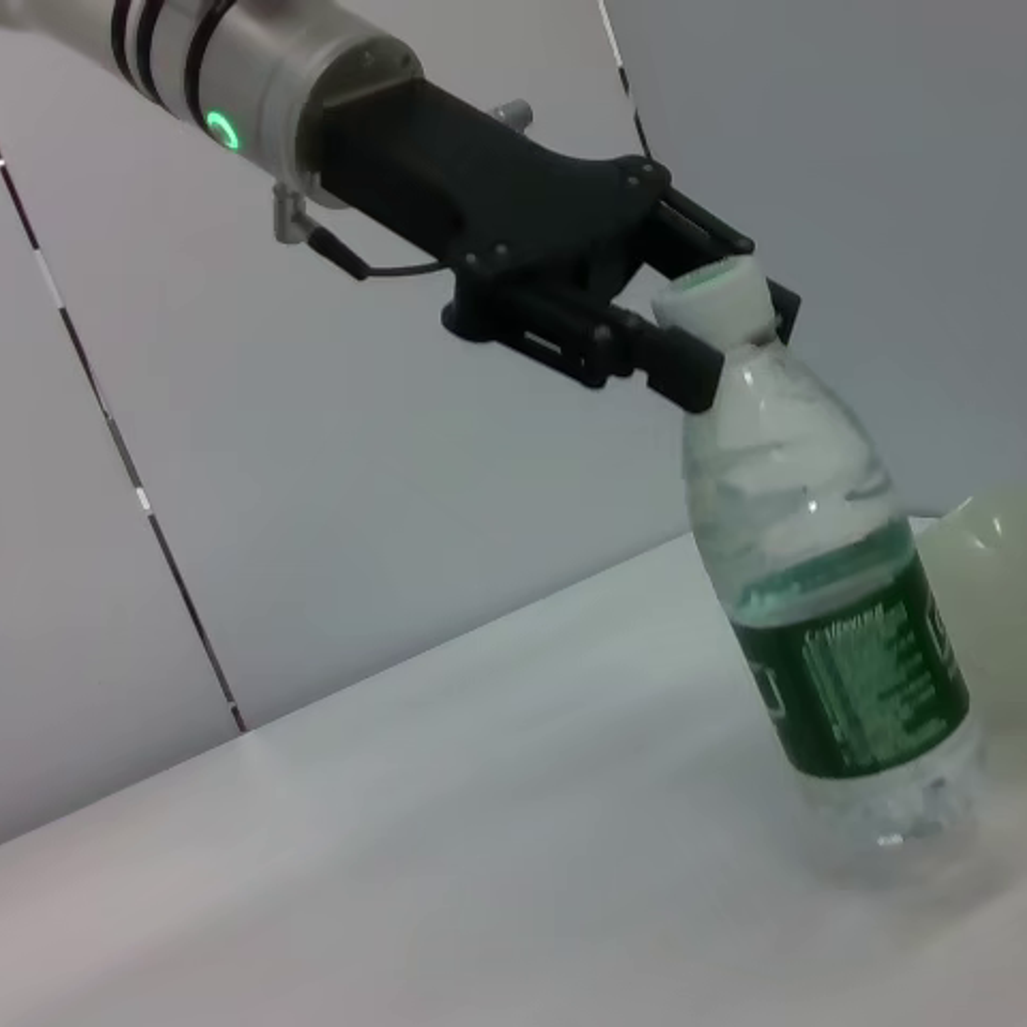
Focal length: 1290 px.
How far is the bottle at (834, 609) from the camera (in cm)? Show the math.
Physical span ≈ 18.4 cm
Endpoints: (690, 276), (932, 834)
Span in the image = √((932 - 690)² + (834 - 276)²) = 608 px
Depth = focal length × physical span / span in the image = 1290 × 18.4 / 608 = 39.0 cm
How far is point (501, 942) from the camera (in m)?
0.462
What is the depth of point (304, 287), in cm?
83.4
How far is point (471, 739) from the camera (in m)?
0.676
